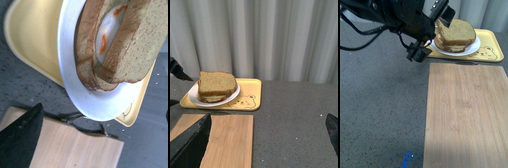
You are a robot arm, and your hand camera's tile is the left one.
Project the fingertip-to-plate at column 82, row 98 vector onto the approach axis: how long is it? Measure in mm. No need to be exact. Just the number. 62
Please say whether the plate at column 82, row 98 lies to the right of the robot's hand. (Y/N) N
